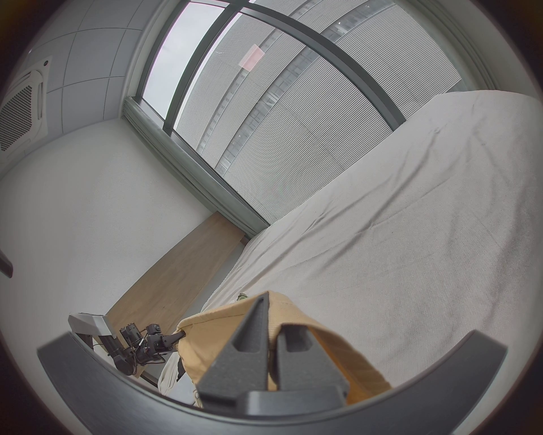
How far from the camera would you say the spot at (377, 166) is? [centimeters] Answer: 52.6 centimeters
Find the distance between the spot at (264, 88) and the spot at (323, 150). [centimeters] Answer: 67.9 centimeters
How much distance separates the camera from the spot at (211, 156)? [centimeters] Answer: 139.0 centimeters
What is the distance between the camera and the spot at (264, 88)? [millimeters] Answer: 914 millimeters
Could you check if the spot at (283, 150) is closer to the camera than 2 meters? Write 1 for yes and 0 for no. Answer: 1
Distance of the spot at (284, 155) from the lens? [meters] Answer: 1.144 meters
